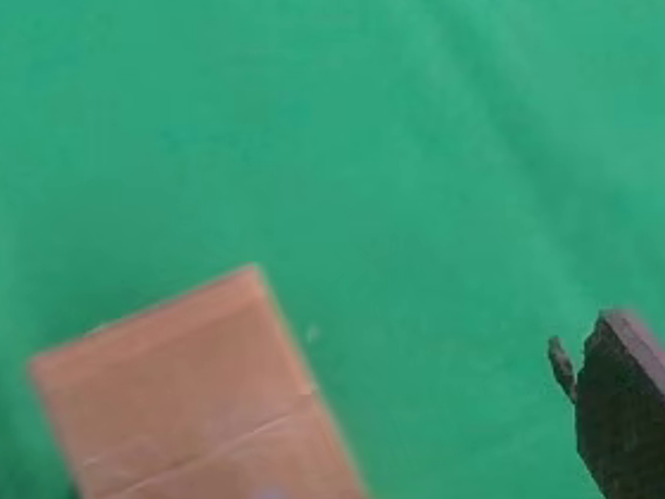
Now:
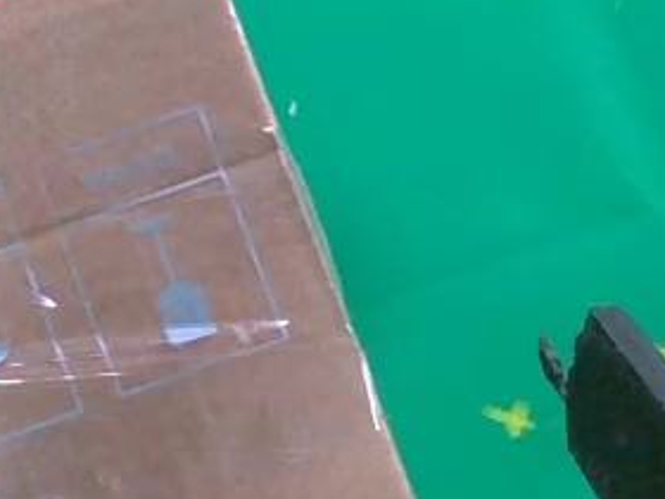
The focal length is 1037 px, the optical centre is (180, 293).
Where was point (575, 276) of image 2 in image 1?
[562, 452]
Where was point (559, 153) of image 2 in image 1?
[532, 351]
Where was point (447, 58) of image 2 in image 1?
[430, 283]
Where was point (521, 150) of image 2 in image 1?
[501, 352]
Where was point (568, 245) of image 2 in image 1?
[552, 426]
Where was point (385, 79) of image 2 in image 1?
[382, 305]
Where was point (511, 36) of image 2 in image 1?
[480, 261]
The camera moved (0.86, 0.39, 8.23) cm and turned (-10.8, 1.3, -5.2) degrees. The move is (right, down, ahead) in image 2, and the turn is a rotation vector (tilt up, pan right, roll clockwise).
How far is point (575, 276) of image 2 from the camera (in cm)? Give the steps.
Match in image 1: (562, 452)
Lens distortion: small
Corrected for the turn = (562, 452) rotated by (10.8, -1.3, 5.2) degrees = (524, 287)
Disparity in x = 524 - 575 = -51 px
Pixels from centre = 524 - 180 = 344 px
Depth = (focal length × move right - pixels from centre × move ahead) / disparity = (1037 × 0.86 - 344 × 8.23) / (-51) = (891.82 - 2831.12) / (-51) = -1939.3 / (-51) = 38.0 cm
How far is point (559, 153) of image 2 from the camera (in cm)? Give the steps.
Match in image 1: (532, 351)
Lens distortion: small
Corrected for the turn = (532, 351) rotated by (10.8, -1.3, 5.2) degrees = (510, 186)
Disparity in x = 510 - 559 = -49 px
Pixels from centre = 510 - 180 = 330 px
Depth = (focal length × move right - pixels from centre × move ahead) / disparity = (1037 × 0.86 - 330 × 8.23) / (-49) = (891.82 - 2715.9) / (-49) = -1824.08 / (-49) = 37.2 cm
